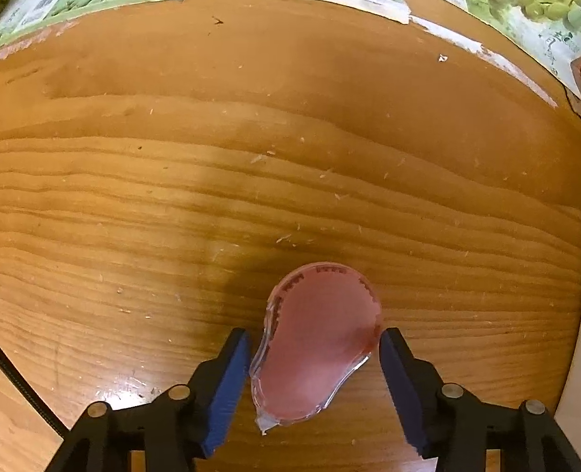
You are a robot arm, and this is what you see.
Depth reading at the point at column 385, row 266?
A. 3.3 inches
B. 5.1 inches
B. 5.1 inches
Could you figure out which of the point at column 563, row 242 and the point at column 254, row 422 is farther away?
A. the point at column 254, row 422
B. the point at column 563, row 242
B. the point at column 563, row 242
How long would a straight line from the point at column 302, row 364 to the point at column 98, row 341 be?
A. 1.8 inches
B. 4.0 inches
B. 4.0 inches
